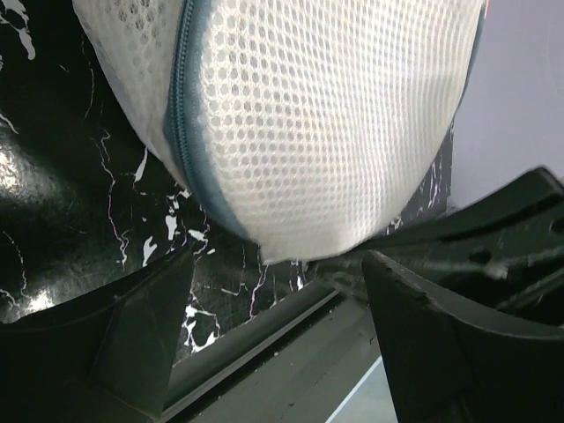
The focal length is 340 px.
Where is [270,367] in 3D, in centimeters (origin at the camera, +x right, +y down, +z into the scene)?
(-1.1, 12.7, 28.5)

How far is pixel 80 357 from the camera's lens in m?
0.07

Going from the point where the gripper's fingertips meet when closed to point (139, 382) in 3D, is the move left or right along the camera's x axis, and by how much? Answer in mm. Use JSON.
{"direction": "left", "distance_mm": 41}

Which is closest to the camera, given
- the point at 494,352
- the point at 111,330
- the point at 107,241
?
the point at 494,352

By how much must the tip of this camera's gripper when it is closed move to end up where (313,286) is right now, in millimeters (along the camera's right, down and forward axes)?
(31, 50, 180)

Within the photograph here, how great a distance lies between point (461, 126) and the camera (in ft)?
2.24

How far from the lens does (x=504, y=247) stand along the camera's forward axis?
0.498ft

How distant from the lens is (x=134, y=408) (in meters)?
0.10

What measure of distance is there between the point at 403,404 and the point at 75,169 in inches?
6.55

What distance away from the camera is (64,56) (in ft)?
0.50

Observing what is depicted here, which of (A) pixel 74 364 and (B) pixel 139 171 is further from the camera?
(B) pixel 139 171

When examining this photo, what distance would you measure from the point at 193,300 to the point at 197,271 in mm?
18

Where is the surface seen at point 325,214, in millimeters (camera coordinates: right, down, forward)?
(19, 0, 154)

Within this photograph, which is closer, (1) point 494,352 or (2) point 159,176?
(1) point 494,352

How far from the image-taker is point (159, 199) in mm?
195

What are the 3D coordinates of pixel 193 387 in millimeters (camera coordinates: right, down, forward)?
(-61, 118, 232)

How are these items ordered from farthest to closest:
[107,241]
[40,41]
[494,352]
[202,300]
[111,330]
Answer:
[202,300], [107,241], [40,41], [111,330], [494,352]

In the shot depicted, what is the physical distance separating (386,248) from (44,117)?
16.9cm

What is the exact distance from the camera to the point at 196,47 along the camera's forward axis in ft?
0.32

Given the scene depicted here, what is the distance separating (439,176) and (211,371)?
51.2 cm

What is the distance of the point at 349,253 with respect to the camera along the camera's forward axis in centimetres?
17.5

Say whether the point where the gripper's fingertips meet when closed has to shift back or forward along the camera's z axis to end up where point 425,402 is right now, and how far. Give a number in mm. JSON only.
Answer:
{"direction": "back", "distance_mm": 58}

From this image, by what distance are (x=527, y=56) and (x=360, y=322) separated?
552mm

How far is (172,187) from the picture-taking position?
0.20 meters

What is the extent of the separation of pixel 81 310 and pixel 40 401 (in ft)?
0.07

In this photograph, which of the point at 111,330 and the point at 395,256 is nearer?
the point at 111,330

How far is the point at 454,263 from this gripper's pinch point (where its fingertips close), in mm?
81
